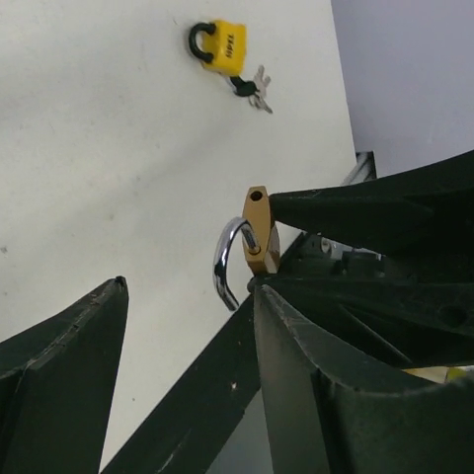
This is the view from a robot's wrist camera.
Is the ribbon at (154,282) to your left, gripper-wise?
not in this picture
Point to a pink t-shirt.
not found
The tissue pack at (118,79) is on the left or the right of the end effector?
not found
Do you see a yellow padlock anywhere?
yes
